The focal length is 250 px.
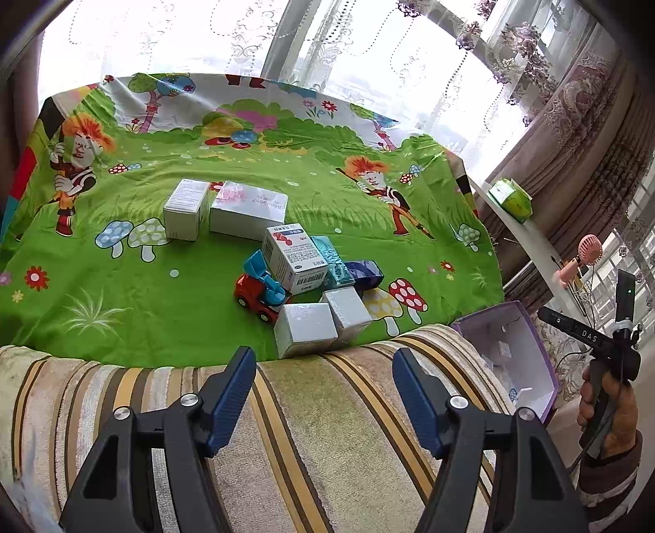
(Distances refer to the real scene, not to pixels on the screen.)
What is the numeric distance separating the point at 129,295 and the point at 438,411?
0.256m

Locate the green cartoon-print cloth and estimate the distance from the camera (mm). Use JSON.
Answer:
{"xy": [184, 320], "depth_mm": 203}

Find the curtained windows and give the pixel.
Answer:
[389,49]

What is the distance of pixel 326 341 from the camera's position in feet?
0.655

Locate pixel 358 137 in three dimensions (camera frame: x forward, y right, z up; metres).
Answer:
(0.573, 0.093, 0.380)

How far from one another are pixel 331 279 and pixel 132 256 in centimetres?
22.0

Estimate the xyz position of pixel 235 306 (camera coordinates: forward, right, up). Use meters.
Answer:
(0.232, -0.084, -0.022)

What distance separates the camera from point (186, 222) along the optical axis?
0.238 metres

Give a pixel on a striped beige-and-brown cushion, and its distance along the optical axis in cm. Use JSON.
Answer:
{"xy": [328, 431], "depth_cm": 12.5}

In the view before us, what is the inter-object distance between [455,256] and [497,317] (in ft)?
0.691

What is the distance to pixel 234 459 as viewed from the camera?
98 mm

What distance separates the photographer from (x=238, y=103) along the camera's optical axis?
44.7cm

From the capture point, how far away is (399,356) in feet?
0.343

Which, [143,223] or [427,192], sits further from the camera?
[427,192]

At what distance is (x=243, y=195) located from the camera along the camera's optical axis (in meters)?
0.285

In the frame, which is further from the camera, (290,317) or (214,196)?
(214,196)

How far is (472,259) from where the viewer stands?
1.442 feet

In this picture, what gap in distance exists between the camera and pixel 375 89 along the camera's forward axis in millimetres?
569

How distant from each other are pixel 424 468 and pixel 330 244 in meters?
0.239

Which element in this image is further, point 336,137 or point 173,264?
point 336,137
